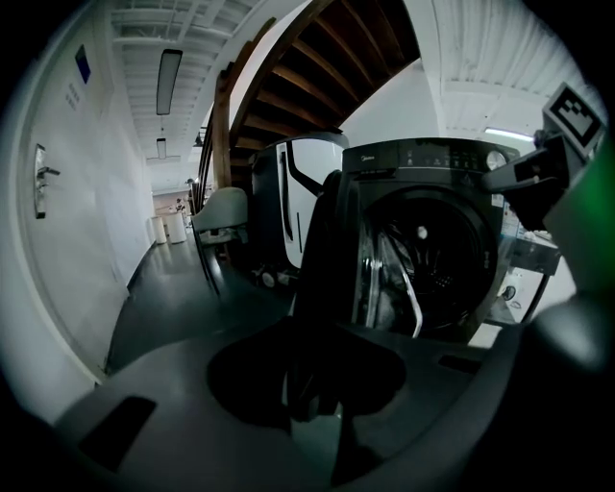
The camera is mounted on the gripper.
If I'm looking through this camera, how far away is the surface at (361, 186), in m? 0.464 m
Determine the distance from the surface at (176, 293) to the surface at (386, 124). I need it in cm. 286.5 cm
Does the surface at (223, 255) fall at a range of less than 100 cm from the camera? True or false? false
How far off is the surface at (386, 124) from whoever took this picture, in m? 1.286 m
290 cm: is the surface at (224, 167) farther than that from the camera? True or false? false
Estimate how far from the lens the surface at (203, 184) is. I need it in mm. 1988 mm
